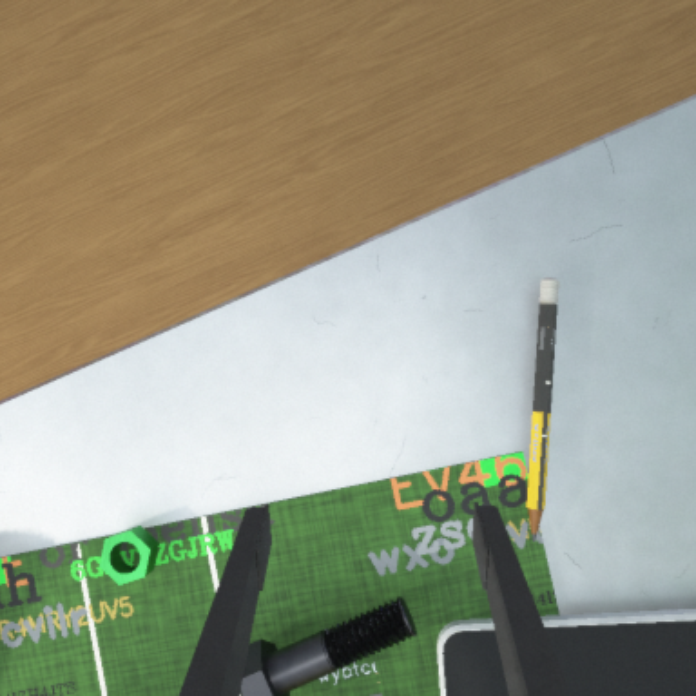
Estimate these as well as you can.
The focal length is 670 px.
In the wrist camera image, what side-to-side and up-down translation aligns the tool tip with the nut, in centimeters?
left by 10.3 centimetres; down by 9.7 centimetres
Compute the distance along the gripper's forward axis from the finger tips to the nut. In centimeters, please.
9.7 centimetres
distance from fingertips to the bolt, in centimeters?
13.2 centimetres
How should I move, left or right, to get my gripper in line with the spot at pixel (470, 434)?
right
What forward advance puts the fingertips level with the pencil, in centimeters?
11.5 centimetres
